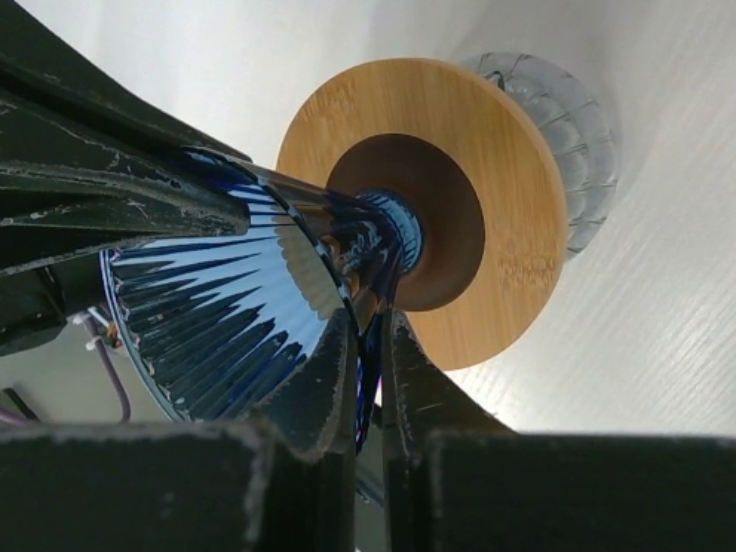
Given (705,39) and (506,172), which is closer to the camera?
(506,172)

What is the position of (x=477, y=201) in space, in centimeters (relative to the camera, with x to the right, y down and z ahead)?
(4.0, -2.7, 20.9)

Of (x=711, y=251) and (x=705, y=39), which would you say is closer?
(x=705, y=39)

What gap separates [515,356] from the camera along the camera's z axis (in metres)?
0.33

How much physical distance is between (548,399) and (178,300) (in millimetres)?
223

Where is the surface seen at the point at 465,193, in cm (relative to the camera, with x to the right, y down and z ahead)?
(3.5, -3.0, 21.0)

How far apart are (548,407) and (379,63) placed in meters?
0.22

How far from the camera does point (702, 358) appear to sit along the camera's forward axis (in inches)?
10.84

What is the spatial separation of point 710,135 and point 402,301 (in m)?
0.15

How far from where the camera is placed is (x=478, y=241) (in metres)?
0.21

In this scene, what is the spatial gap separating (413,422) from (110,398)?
622 mm

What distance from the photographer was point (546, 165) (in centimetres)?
19.4

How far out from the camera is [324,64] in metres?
0.34

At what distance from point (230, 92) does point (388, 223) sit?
244mm

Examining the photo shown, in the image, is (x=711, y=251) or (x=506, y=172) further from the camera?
(x=711, y=251)

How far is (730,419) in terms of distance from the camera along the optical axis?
27.7 centimetres

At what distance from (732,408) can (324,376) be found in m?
0.26

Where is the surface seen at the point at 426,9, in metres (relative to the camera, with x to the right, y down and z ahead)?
(0.031, -0.139, 0.297)

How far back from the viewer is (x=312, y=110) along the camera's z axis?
0.770 ft

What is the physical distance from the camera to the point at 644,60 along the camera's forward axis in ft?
0.82

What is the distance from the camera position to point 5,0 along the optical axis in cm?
11.7

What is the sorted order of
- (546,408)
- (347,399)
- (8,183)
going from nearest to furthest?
(347,399) → (8,183) → (546,408)

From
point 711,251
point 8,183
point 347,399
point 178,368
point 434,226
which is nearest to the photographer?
point 347,399
